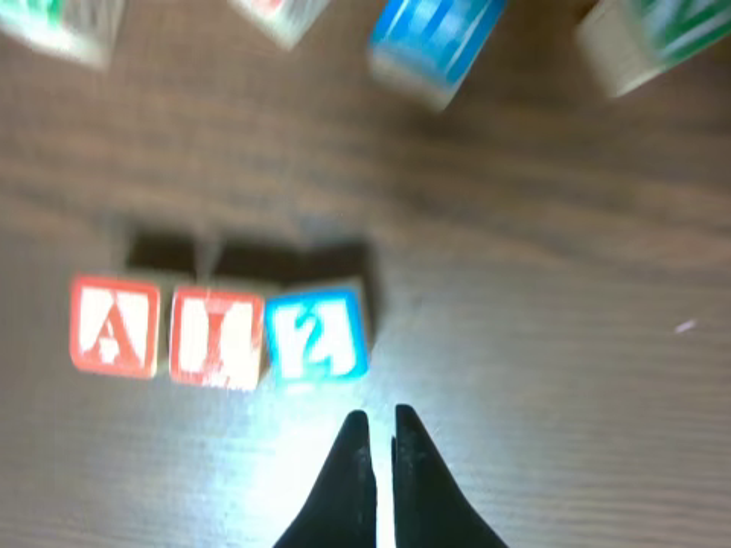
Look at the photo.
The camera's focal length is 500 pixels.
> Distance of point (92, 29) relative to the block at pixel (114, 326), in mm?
Close to 103 mm.
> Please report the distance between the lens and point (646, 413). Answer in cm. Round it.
The depth is 18 cm.
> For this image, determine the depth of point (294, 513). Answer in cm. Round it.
Maybe 20 cm.
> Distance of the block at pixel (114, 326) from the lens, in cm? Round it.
About 16 cm.
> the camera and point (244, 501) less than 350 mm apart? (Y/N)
Y
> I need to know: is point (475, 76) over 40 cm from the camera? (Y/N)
N
